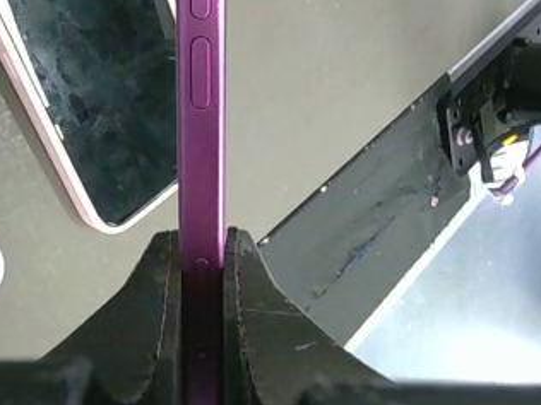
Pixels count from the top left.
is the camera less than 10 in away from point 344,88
no
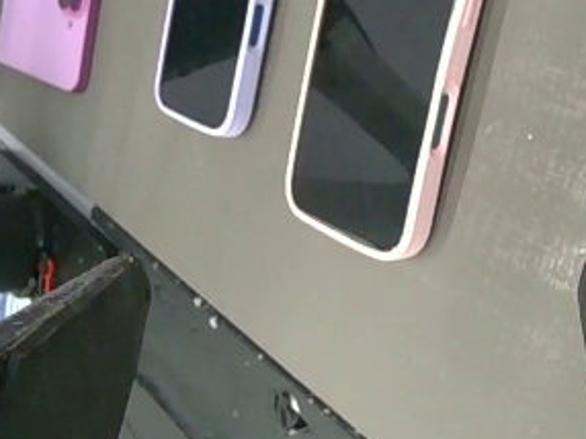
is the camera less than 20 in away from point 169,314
yes
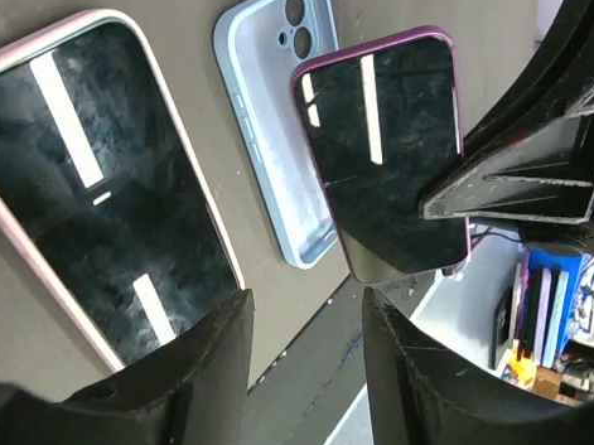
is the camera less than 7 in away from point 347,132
no
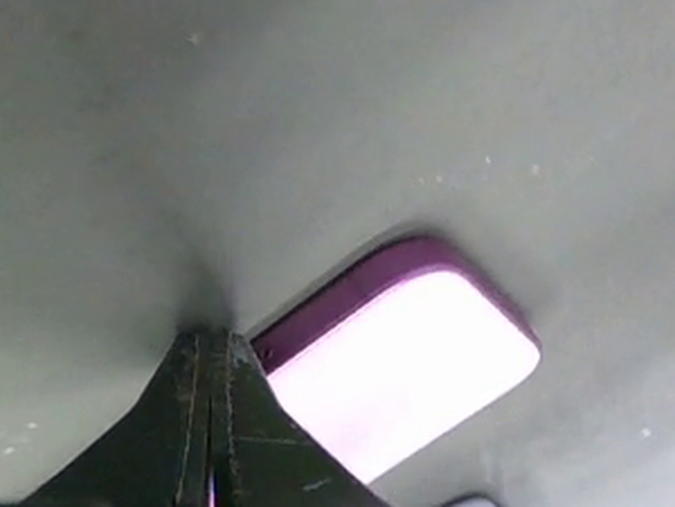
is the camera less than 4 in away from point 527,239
no
